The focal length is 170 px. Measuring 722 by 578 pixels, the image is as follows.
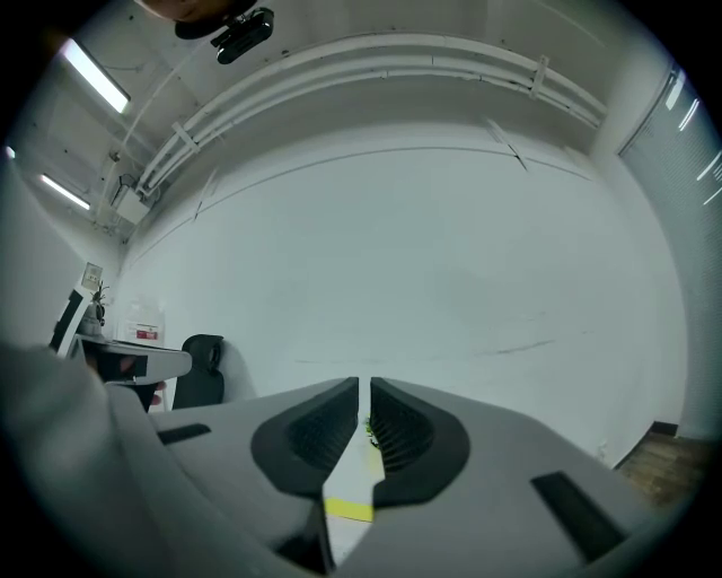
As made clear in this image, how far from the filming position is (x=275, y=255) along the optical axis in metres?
0.756

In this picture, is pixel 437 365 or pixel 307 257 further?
pixel 307 257

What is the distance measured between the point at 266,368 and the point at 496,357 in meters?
0.877

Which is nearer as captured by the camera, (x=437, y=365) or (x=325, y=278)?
(x=437, y=365)

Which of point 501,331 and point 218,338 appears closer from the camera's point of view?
point 501,331

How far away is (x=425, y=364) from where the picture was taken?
524 mm

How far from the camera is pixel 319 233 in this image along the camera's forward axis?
74.2cm

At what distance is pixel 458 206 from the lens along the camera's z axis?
0.661m

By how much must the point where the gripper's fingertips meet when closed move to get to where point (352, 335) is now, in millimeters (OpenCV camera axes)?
(-31, 99, 486)

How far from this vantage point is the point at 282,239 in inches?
30.54

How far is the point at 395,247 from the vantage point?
0.657m

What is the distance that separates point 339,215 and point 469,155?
86.7cm

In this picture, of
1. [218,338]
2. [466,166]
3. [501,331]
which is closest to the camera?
[501,331]

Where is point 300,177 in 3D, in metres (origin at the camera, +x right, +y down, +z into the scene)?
(-0.384, -0.709, 0.897)

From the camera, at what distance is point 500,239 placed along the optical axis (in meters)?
0.587

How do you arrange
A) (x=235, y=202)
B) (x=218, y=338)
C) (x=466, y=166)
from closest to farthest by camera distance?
(x=218, y=338) < (x=466, y=166) < (x=235, y=202)

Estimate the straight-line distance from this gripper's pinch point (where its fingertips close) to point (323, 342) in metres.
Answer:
0.534

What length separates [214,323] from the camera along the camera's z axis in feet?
2.391

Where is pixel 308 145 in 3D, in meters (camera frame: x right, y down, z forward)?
(-0.414, -1.122, 1.020)

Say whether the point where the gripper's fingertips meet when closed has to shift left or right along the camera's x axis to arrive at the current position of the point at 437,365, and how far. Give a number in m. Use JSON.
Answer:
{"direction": "right", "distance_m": 0.253}

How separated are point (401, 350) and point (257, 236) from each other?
35.69 inches

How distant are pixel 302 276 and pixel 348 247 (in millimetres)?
225

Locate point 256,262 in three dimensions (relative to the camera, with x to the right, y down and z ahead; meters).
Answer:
(-0.536, -0.154, 0.770)

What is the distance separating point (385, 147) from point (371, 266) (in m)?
0.826

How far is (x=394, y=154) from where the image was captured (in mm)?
823

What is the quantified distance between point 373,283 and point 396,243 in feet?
0.632

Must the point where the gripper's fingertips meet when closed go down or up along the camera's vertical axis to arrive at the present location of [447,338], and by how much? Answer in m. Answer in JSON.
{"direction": "down", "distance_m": 0.100}
